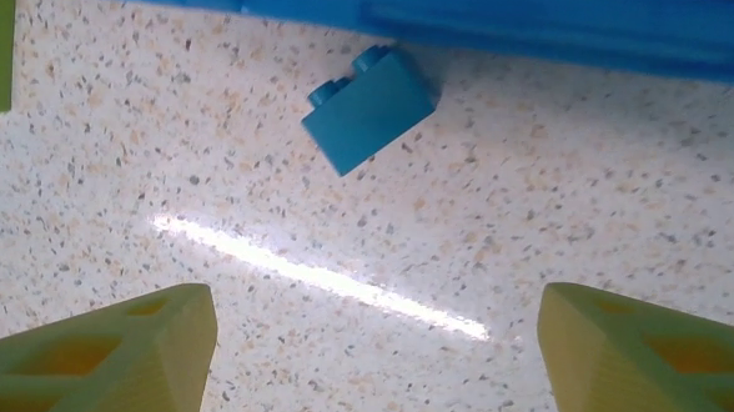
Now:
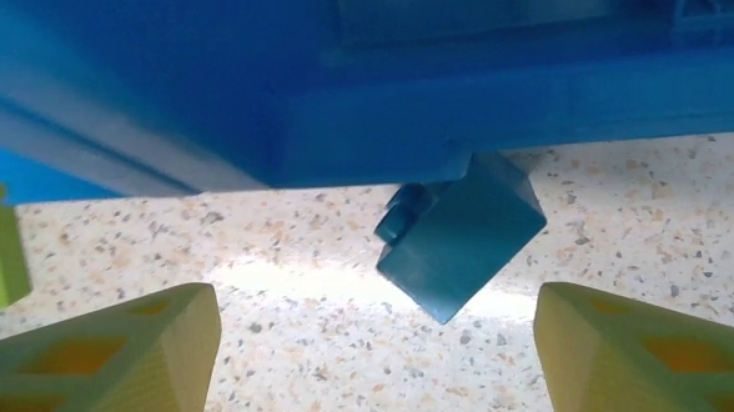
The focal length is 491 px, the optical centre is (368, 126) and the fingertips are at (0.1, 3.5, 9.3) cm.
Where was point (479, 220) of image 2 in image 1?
[385, 99]
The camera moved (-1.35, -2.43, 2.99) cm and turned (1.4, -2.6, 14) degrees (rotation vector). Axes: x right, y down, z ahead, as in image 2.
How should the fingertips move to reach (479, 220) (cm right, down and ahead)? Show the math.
Same point in image 1: (385, 99)
Lens distortion: small
Without the rotation = (385, 99) rotated by (-1.4, 2.6, -14) degrees = (402, 105)
Disparity in y = 105 - 220 = -115 px
Pixels from centre = 105 - 126 = -21 px
Depth = (focal length * move down - pixels from centre * move ahead) / disparity = (491 * (-2.43) - (-21) * 2.99) / (-115) = (-1193.13 - (-62.79)) / (-115) = -1130.34 / (-115) = 9.8 cm
Right of the camera = (x - centre x) * depth / focal length = (479 - 368) * 9.8 / 491 = 2.2 cm
Down from the camera = (y - centre y) * depth / focal length = (220 - 126) * 9.8 / 491 = 1.9 cm
Offset = (right, down, depth) - fingertips = (2.2, 1.9, 9.8) - (0.1, 3.5, 9.3) = (2.1, -1.6, 0.5) cm
Would the fingertips close on that exact spot? maybe
